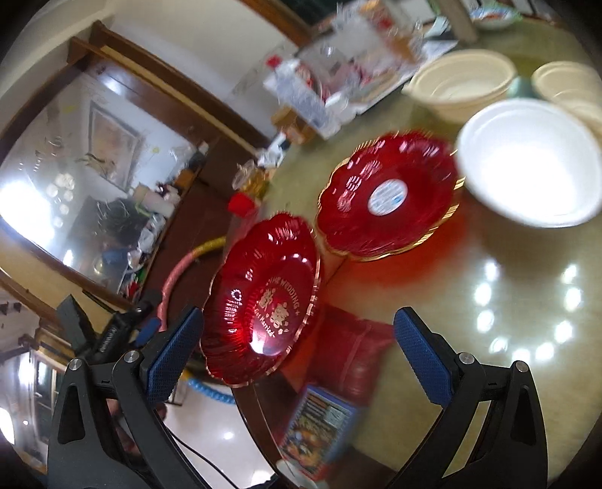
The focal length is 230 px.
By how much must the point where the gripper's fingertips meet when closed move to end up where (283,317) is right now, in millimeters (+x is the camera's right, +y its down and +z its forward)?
(-18, 44, 123)

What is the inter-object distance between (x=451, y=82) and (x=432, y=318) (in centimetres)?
30.7

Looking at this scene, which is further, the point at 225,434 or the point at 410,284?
the point at 225,434

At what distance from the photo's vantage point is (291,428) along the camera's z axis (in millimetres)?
169

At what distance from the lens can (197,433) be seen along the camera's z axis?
123.6 centimetres

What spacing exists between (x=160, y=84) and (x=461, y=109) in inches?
68.78

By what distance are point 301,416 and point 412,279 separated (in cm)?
16.5

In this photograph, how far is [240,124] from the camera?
61.26 inches

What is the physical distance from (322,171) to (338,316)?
27.2 centimetres

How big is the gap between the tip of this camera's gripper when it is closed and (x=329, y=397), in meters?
0.103

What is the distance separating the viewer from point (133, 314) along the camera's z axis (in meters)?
0.190

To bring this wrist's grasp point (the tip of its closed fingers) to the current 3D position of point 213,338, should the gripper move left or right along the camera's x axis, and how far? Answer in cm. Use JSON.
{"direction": "left", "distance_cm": 11.1}

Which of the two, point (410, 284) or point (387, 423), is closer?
point (387, 423)

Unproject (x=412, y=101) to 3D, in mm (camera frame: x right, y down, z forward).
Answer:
(199, -252, 311)

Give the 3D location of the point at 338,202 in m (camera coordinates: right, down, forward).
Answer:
(0.045, -0.049, 0.256)

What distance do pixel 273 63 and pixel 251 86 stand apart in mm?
1452

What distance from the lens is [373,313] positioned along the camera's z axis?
211mm

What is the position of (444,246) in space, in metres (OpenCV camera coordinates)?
(0.137, 0.001, 0.188)

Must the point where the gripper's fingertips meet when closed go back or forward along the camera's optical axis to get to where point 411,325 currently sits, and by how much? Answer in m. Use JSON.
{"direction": "back", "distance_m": 0.040}

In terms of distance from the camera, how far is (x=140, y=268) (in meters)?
1.004

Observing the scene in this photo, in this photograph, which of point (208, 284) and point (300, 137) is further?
point (208, 284)

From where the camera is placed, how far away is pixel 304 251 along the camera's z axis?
26.2cm

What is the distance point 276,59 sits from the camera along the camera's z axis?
0.353 metres

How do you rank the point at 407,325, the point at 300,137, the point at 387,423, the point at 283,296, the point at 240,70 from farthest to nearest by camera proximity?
the point at 240,70
the point at 300,137
the point at 283,296
the point at 387,423
the point at 407,325

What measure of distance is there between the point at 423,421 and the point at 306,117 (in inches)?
17.84

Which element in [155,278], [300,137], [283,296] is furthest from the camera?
[155,278]

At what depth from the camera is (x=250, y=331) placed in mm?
282
